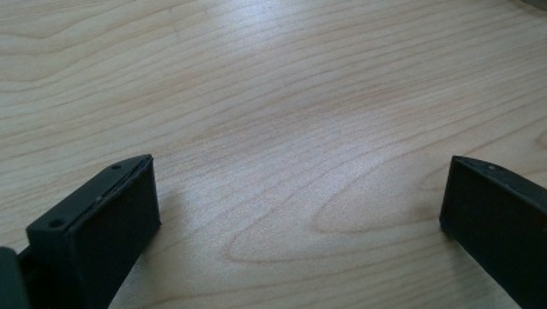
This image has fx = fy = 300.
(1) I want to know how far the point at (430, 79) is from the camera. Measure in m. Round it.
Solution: Roughly 0.12 meters.
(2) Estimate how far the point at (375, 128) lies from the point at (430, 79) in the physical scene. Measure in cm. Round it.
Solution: Roughly 4 centimeters in a straight line.
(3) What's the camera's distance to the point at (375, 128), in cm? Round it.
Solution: 11 centimeters.
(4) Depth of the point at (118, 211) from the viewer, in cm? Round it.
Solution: Close to 7 centimeters.
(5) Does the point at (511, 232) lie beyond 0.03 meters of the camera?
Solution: Yes.
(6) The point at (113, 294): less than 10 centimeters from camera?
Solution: Yes.
